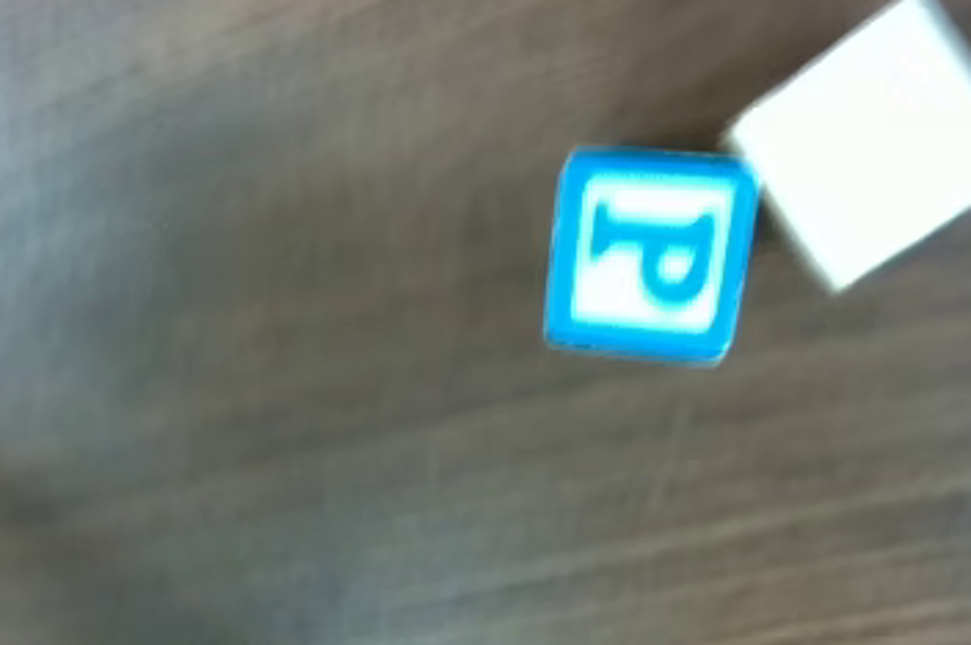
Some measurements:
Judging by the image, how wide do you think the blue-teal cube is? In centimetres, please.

3.0 cm

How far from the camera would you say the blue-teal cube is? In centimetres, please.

13.8 cm

